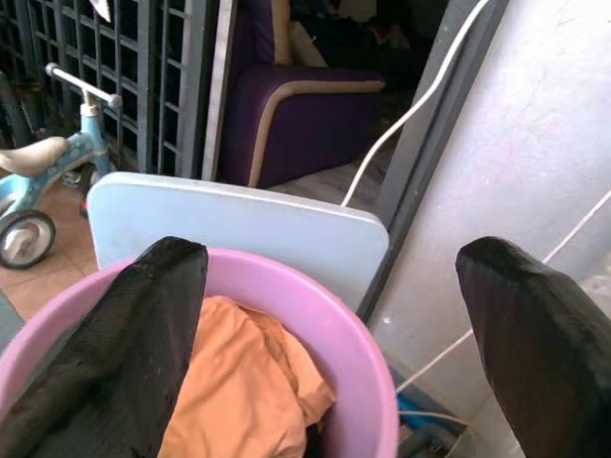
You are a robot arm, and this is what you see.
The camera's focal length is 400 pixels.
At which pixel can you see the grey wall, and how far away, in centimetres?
540,144, 71.8 cm
